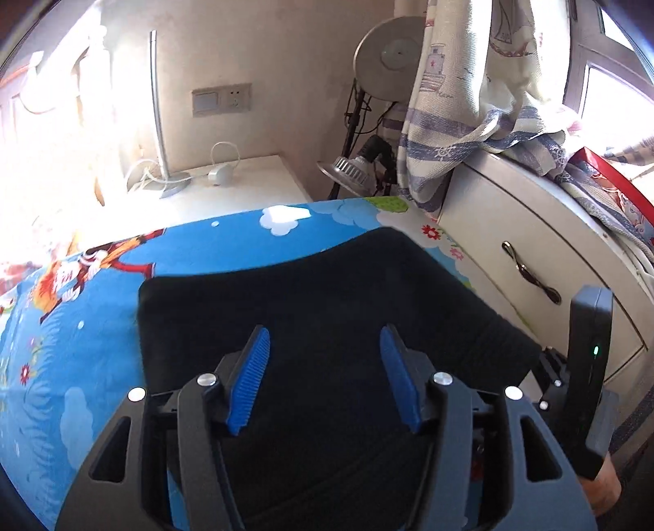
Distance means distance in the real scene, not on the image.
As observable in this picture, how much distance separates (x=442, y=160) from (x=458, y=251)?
0.504 feet

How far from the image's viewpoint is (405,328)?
189 mm

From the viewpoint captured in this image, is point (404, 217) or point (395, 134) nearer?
point (404, 217)

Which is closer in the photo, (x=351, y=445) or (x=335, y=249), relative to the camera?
(x=351, y=445)

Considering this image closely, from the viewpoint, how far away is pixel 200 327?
181mm

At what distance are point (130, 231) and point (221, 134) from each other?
0.400m

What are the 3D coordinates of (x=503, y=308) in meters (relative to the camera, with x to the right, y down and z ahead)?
(0.259, 0.059, 0.298)

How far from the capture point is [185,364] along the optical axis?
0.522 feet

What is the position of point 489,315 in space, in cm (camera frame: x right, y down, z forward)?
(13.8, 4.0, 17.8)

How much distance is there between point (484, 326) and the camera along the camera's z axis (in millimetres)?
172

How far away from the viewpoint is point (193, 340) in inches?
6.80

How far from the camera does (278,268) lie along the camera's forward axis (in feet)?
0.757

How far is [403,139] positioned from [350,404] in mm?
494

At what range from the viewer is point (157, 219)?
440 millimetres

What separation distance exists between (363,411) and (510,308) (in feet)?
0.976

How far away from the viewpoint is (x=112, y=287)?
26.1cm

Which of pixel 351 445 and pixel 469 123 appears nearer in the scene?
pixel 351 445

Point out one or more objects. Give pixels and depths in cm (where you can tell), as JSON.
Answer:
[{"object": "lamp", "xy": [348, 172], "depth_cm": 53.9}, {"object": "striped cloth", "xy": [470, 123], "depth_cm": 29.9}, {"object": "nightstand", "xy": [229, 192], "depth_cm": 52.7}, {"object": "white cabinet", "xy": [531, 253], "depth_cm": 26.3}, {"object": "blue cartoon bedsheet", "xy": [82, 327]}]
